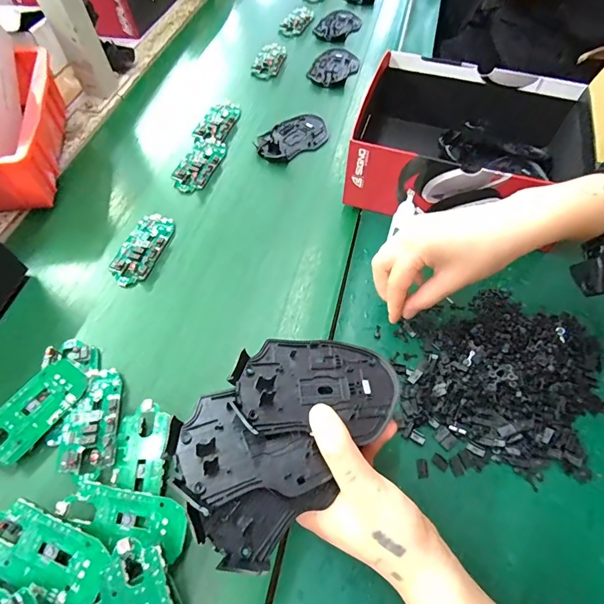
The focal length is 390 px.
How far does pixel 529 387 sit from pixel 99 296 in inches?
17.01

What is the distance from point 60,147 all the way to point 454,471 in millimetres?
596

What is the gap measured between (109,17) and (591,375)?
89.6 centimetres

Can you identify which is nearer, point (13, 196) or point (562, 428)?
point (562, 428)

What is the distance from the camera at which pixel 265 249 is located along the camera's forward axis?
0.433 m

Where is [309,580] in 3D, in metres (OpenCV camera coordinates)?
(0.006, 0.198, 0.277)

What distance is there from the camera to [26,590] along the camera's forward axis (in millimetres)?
262

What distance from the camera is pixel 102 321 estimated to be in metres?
0.403

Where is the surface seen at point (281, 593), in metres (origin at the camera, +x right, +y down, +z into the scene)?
(-0.014, 0.205, 0.273)

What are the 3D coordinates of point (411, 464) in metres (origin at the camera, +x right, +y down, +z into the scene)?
(0.089, 0.133, 0.318)

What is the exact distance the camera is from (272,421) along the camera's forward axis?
25.0 cm

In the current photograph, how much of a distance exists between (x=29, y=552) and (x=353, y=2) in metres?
0.969

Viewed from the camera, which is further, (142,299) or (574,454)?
(142,299)

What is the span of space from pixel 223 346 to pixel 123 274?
0.472 feet

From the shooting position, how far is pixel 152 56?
2.181 ft

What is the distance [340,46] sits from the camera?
68.2 centimetres

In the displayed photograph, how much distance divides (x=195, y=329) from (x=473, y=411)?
27.0 centimetres

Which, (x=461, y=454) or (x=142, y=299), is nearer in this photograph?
(x=461, y=454)

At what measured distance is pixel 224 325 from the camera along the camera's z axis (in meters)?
0.395

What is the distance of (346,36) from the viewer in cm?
70.9

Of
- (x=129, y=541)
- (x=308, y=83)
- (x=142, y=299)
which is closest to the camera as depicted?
(x=129, y=541)

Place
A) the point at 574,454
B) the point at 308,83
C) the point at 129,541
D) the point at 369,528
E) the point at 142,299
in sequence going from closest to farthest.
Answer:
the point at 369,528
the point at 129,541
the point at 574,454
the point at 142,299
the point at 308,83

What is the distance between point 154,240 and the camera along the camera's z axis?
448 mm
